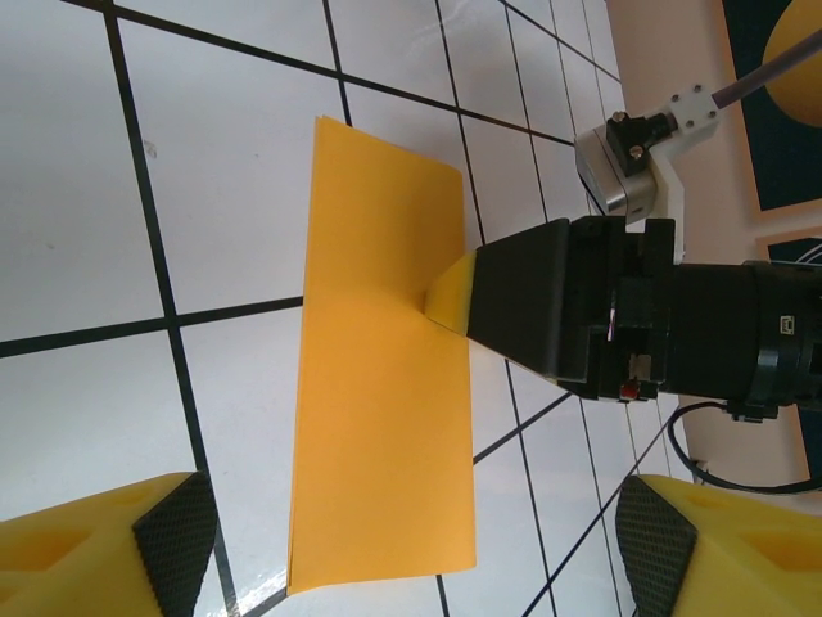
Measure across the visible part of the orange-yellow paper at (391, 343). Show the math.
True size ≈ 20.2 cm
Edges: (381, 579), (400, 149)
Apparent size = √((400 − 381)² + (579 − 149)²) = 430 px
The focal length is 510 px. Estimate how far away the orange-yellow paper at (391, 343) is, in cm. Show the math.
Depth = focal length × true size / apparent size = 510 × 20.2 / 430 = 24.0 cm
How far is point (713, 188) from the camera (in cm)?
62.5
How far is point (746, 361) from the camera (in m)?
0.186
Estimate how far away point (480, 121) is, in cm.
33.0
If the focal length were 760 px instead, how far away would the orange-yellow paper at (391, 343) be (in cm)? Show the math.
Depth = focal length × true size / apparent size = 760 × 20.2 / 430 = 35.7 cm
